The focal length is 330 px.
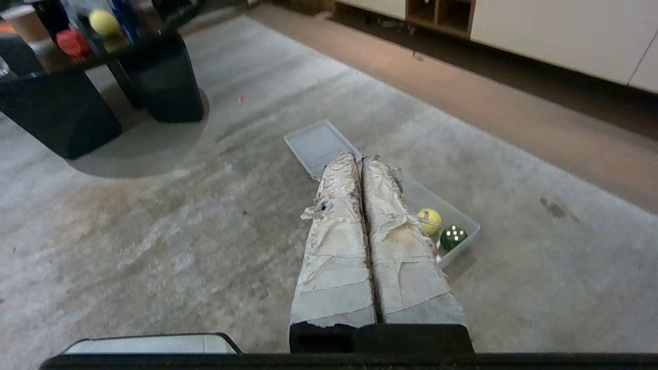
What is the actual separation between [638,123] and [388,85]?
2.849ft

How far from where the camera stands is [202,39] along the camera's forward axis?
6.799 ft

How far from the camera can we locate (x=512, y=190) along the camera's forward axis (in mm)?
937

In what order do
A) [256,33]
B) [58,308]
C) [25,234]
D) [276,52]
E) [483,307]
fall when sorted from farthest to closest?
1. [256,33]
2. [276,52]
3. [25,234]
4. [58,308]
5. [483,307]

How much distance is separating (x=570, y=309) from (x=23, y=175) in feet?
6.008

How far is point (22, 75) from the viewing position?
2.759ft

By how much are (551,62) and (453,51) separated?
469mm

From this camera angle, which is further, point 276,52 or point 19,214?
point 276,52

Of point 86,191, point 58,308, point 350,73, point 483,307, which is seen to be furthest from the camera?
point 350,73

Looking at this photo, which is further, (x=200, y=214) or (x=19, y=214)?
(x=19, y=214)

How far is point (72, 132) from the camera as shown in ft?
4.097

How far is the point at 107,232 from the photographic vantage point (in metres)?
1.017

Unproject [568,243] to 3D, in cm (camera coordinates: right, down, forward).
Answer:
(59.1, 13.8, 80.3)

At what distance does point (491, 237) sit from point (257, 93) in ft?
3.730

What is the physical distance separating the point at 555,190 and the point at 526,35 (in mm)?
647

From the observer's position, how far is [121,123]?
146.0cm

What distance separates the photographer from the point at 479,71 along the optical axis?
1.406 m

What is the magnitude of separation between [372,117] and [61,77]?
3.146 feet

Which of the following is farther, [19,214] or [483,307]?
[19,214]

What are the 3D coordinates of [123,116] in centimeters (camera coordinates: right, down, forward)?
(-94.1, -32.4, 150.0)

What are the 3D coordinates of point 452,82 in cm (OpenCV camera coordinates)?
(51.8, -43.7, 137.6)

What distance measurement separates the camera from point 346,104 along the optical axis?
1.348 m

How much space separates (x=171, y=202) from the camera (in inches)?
42.22
